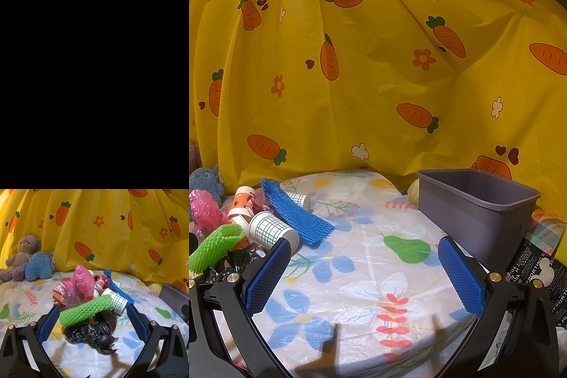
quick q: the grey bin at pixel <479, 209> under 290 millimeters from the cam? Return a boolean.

true

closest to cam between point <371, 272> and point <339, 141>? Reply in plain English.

Weighing point <371, 272> against point <339, 141> for camera distance, the nearer is point <371, 272>.

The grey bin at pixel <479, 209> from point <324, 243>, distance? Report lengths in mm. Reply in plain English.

The actual distance between the grey bin at pixel <479, 209> and point <324, 243> is close to 261 millimeters.

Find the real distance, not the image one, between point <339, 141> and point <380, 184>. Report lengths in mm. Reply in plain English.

The distance of point <339, 141> from point <380, 184> is about 181 millimeters.

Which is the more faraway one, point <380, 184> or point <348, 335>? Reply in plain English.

For point <380, 184> versus point <348, 335>, the deeper object is point <380, 184>.

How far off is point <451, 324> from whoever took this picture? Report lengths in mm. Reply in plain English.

Point <451, 324> is at a depth of 146 millimeters.

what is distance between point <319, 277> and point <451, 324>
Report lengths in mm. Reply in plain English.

The direct distance between point <319, 277> and point <451, 324> works out to 186 millimeters.

